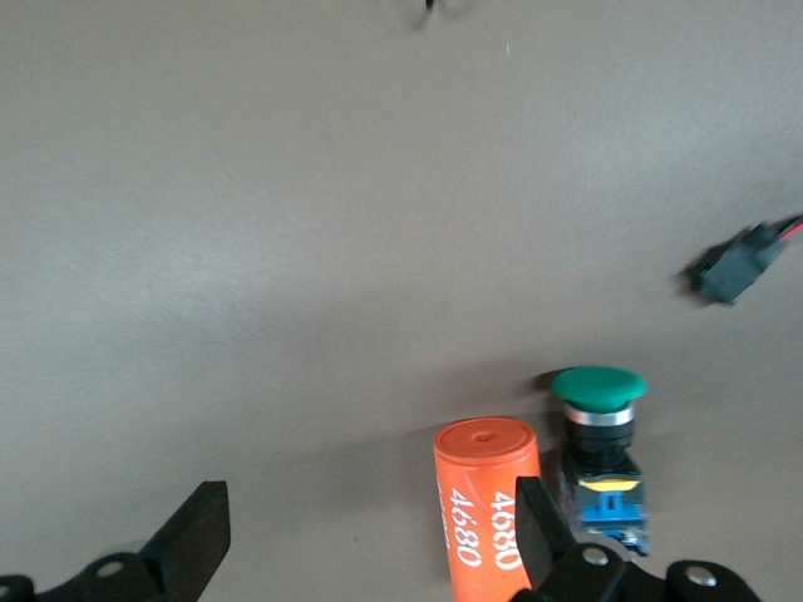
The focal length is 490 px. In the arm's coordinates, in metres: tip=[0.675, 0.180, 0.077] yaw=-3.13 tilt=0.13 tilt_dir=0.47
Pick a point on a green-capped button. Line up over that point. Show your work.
Green-capped button: pixel (600, 389)
Where the gripper would land: (403, 407)
Offset right in the picture ≈ 0.088 m
Offset up in the picture ≈ 0.018 m
Picture right, in the arm's axes = (cos(yaw), sin(yaw)) = (cos(-3.13), sin(-3.13)) = (-1.000, -0.012)
Picture up, in the arm's axes = (-sin(yaw), cos(yaw)) = (0.012, -1.000)
Move = offset right × picture right + offset up × picture up = 0.088 × (-1.000, -0.012) + 0.018 × (0.012, -1.000) = (-0.088, -0.019) m
New position = tip + move = (0.675, 0.180) + (-0.088, -0.019) = (0.587, 0.161) m
Distance to move = √((-0.088)² + (-0.019)²) = 0.090 m
Lined up before the move (within 0.02 m)? 0.090 ≥ 0.02, so no
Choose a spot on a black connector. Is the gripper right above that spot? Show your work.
Black connector: pixel (732, 266)
Where the gripper would land: (403, 407)
Offset right in the picture ≈ 0.145 m
Offset up in the picture ≈ 0.069 m
Picture right, in the arm's axes = (cos(yaw), sin(yaw)) = (cos(-3.13), sin(-3.13)) = (-1.000, -0.012)
Picture up, in the arm's axes = (-sin(yaw), cos(yaw)) = (0.012, -1.000)
Move = offset right × picture right + offset up × picture up = 0.145 × (-1.000, -0.012) + 0.069 × (0.012, -1.000) = (-0.144, -0.071) m
New position = tip + move = (0.675, 0.180) + (-0.144, -0.071) = (0.531, 0.109) m
Distance to move = √((-0.144)² + (-0.071)²) = 0.161 m
Lined up (within 0.02 m)? 0.161 ≥ 0.02, so no
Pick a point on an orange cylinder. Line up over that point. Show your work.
Orange cylinder: pixel (481, 452)
Where the gripper would land: (403, 407)
Offset right in the picture ≈ 0.037 m
Offset up in the picture ≈ -0.007 m
Picture right, in the arm's axes = (cos(yaw), sin(yaw)) = (cos(-3.13), sin(-3.13)) = (-1.000, -0.012)
Picture up, in the arm's axes = (-sin(yaw), cos(yaw)) = (0.012, -1.000)
Move = offset right × picture right + offset up × picture up = 0.037 × (-1.000, -0.012) + (-0.007) × (0.012, -1.000) = (-0.037, 0.007) m
New position = tip + move = (0.675, 0.180) + (-0.037, 0.007) = (0.638, 0.187) m
Distance to move = √((-0.037)² + 0.007²) = 0.038 m
Lined up before the move (within 0.02 m)? 0.038 ≥ 0.02, so no
